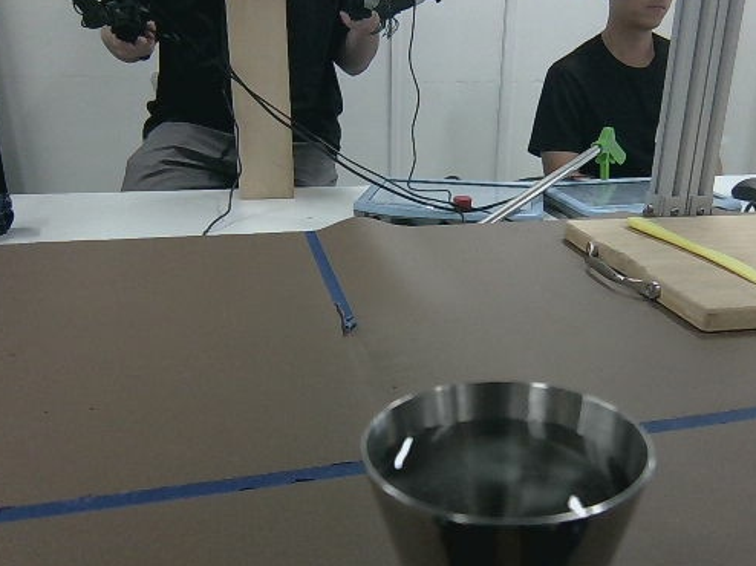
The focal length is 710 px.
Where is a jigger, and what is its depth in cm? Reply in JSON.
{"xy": [507, 484], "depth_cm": 13.6}
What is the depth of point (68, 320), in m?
0.469
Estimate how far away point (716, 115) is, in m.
0.735
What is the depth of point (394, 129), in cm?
259.6
